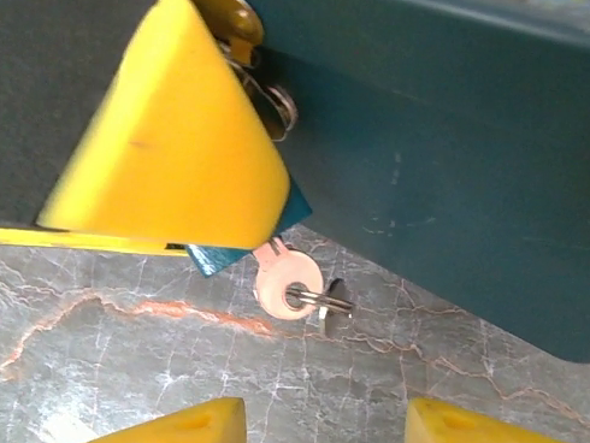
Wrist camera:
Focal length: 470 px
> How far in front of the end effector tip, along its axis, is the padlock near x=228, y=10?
Something like 0.017 m.
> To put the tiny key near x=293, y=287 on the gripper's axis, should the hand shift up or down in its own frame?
Shift up.
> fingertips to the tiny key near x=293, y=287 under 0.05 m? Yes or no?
yes
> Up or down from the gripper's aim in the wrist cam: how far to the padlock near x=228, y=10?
Roughly 0.073 m up.
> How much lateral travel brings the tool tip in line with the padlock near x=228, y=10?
Probably 0.016 m to the left.
